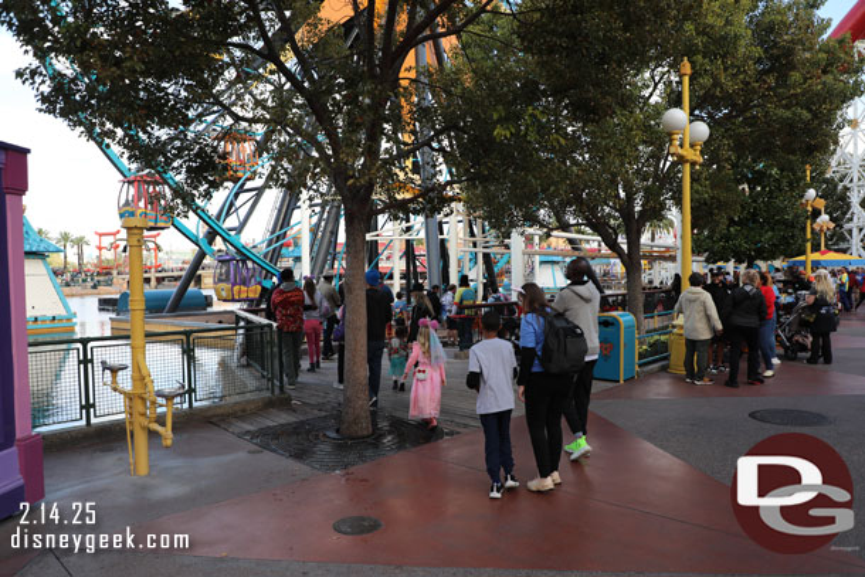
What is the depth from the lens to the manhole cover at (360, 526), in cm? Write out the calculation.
Opposite edges: (332, 526), (382, 524)
True span across the view ≈ 37.4 cm
Span in the image = √((382 − 332)² + (526 − 524)²) = 50 px
Focal length ≈ 580 px
Depth = focal length × true span / span in the image = 580 × 37.4 / 50 = 433.8 cm
